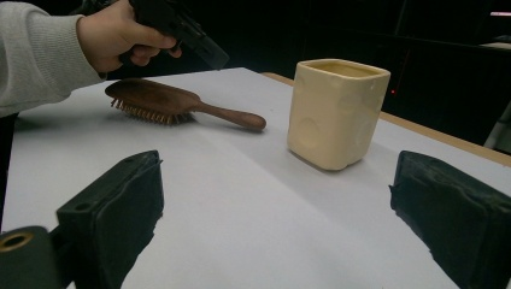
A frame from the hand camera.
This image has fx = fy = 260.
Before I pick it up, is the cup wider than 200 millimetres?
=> Nope.
